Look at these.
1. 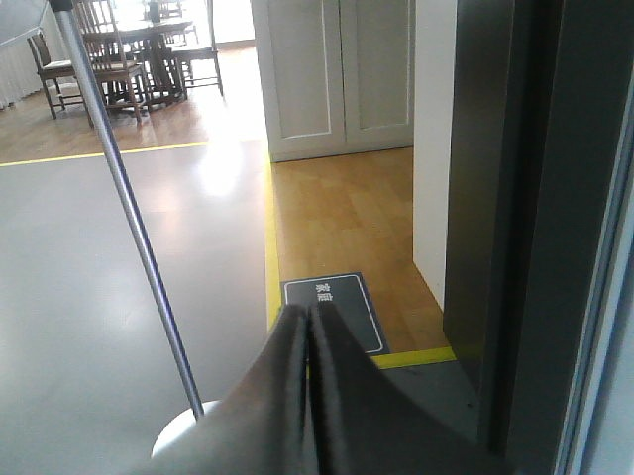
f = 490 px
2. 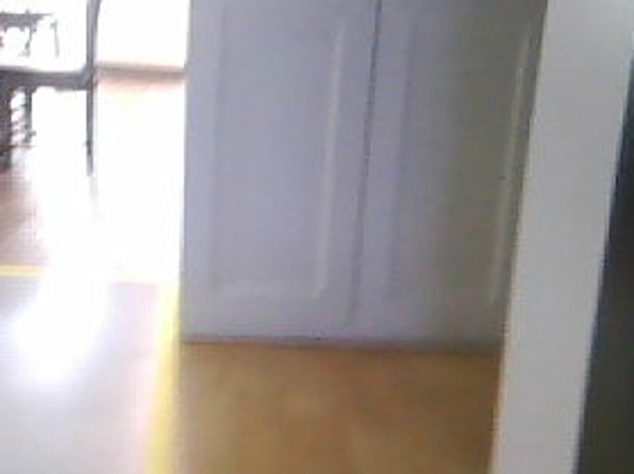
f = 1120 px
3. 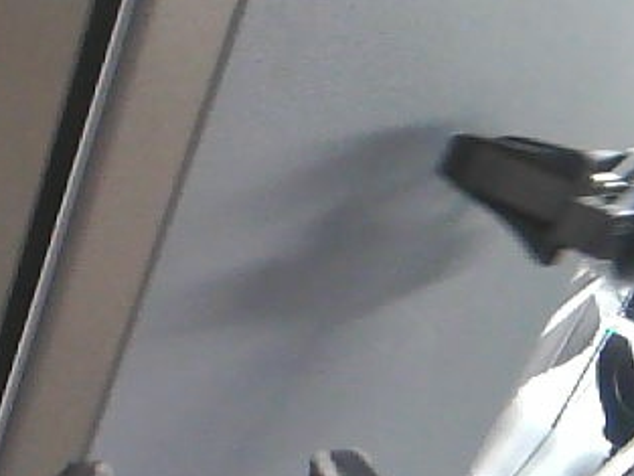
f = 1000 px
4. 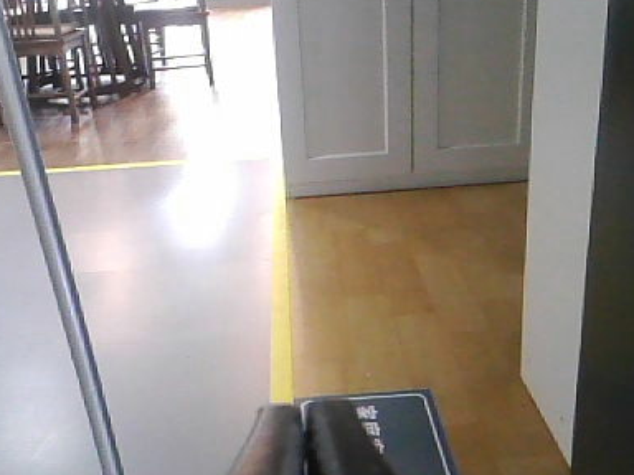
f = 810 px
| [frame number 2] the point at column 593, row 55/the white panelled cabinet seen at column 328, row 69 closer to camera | the point at column 593, row 55 |
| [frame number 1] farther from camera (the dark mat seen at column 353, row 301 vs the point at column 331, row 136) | the point at column 331, row 136 |
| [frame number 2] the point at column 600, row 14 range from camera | 1.34 meters |
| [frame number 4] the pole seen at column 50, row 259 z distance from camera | 0.88 meters |
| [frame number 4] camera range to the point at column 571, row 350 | 1.43 meters |
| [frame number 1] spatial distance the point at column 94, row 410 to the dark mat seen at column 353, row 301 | 0.83 meters |
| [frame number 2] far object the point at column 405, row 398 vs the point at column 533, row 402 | the point at column 405, row 398 |
